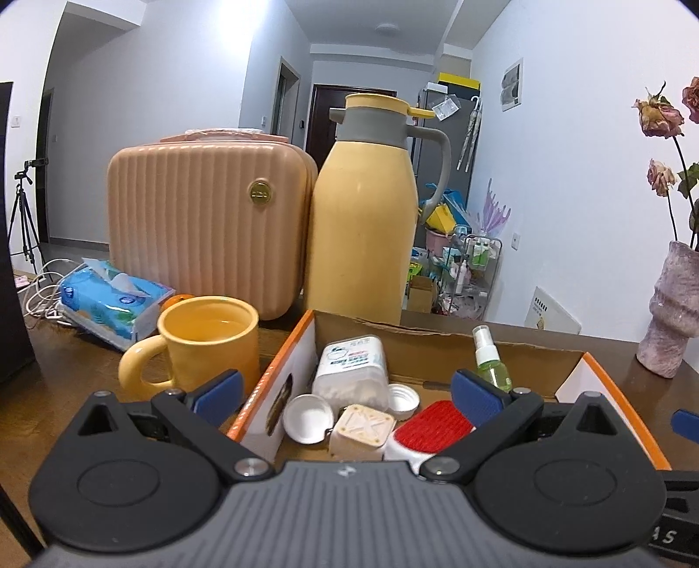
Measured from the camera, the point at (323, 191) is 14.7 inches away.
Measured from the camera, the thermos jug at (365, 209) is 14.4 inches away.
Taking the yellow mug at (205, 344) as the reference, the white cotton swab tub at (351, 367) is farther away by 1.6 inches.
A string stretched from the thermos jug at (365, 209) to the red brush at (432, 426) would measure 9.6 inches.
From the lens, the small beige cube at (362, 430) is about 9.2 inches away.
